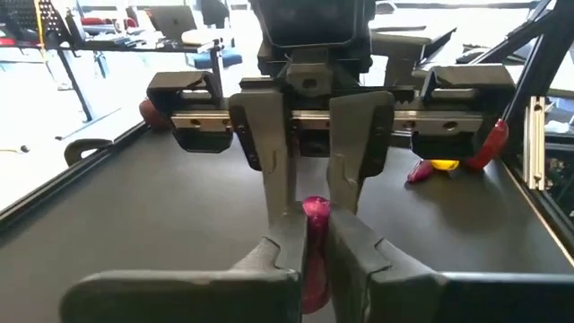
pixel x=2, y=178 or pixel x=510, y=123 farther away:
Pixel x=2, y=178
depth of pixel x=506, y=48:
17.6 inches
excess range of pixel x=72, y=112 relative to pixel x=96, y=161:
95.4 inches
